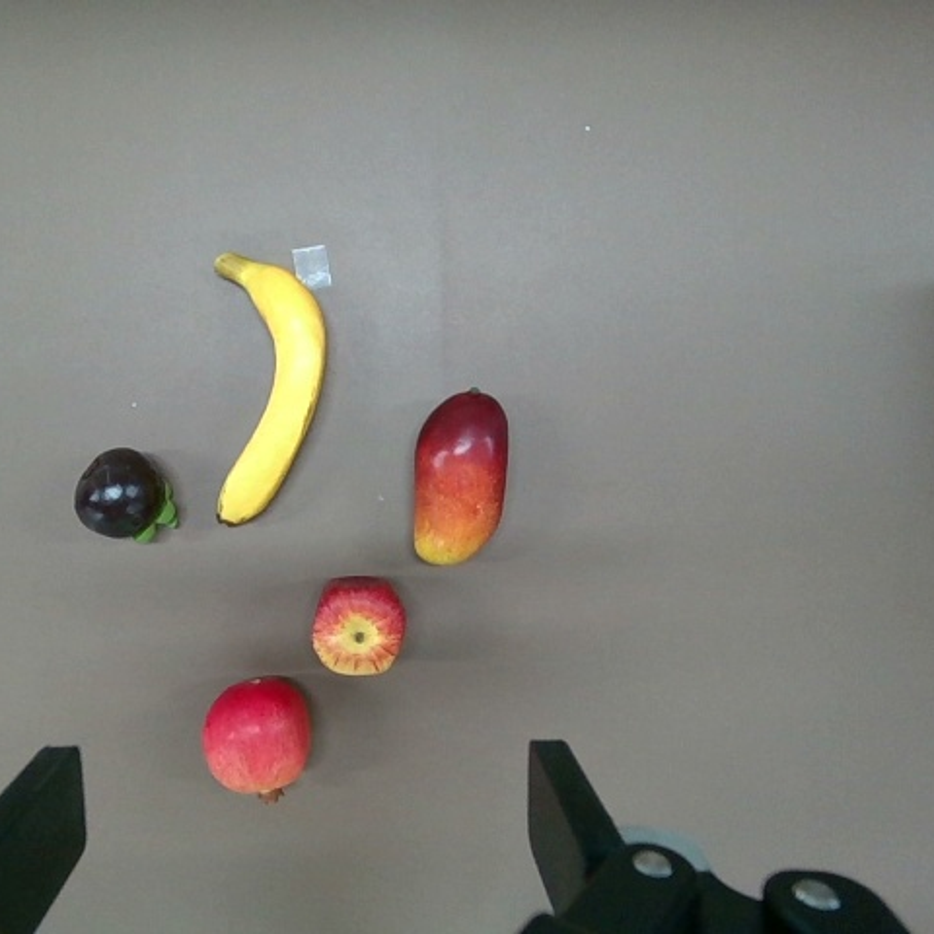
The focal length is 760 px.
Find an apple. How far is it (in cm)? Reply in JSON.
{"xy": [360, 627], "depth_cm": 50.3}
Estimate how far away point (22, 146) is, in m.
0.534
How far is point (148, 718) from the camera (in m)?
0.581
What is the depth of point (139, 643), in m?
0.574
